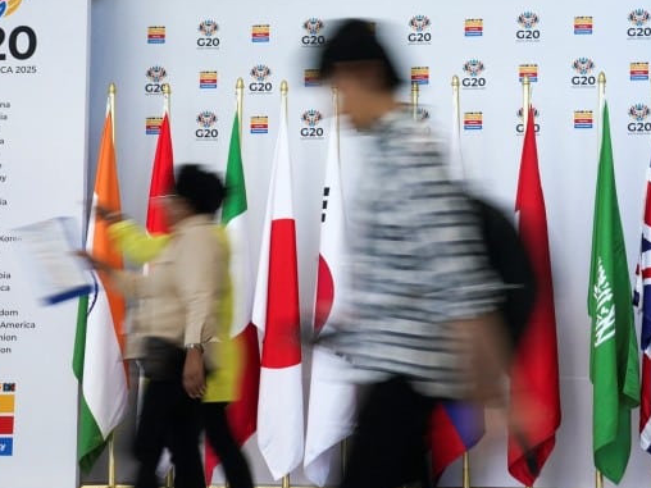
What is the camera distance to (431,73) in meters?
5.92

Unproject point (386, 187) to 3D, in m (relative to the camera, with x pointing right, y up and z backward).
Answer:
(0.12, 0.11, -2.08)

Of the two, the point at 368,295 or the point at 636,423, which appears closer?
the point at 368,295

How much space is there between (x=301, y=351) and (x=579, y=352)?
152 centimetres

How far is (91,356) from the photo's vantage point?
5.33 metres

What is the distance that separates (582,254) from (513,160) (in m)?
0.65

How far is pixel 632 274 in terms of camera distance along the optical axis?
565 centimetres

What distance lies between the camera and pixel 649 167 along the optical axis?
18.4 feet

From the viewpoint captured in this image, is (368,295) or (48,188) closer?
(368,295)

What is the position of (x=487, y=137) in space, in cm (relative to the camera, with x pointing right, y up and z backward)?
(91, 60, -585)

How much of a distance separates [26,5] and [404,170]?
427cm

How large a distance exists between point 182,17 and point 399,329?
4365 mm

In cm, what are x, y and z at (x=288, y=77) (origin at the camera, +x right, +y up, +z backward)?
(-21, 95, -591)

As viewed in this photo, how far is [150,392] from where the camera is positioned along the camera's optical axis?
3.50 m

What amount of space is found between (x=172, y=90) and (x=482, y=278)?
4.23 metres

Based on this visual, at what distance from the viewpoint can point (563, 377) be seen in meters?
5.69

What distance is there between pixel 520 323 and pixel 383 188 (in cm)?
38

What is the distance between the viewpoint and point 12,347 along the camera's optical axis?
18.2ft

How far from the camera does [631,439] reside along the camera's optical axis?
17.9ft

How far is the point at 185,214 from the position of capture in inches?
140
